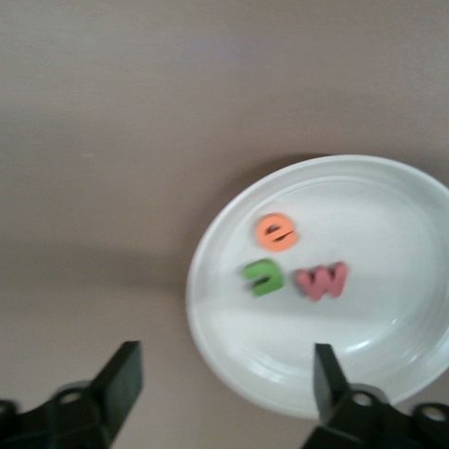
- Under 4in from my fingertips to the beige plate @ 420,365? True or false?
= false
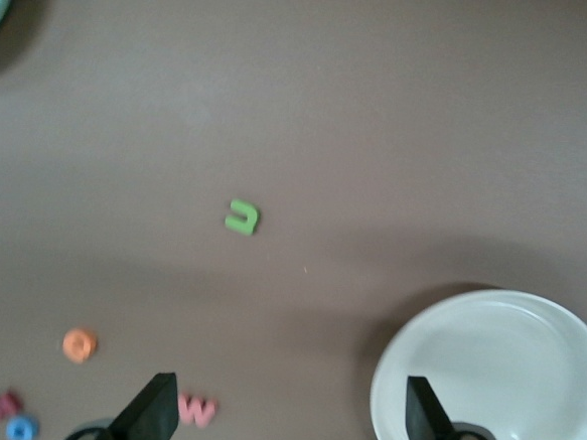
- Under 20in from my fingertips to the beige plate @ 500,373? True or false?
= true
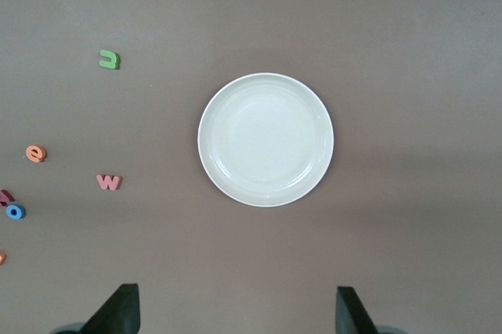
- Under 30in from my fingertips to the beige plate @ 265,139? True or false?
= true
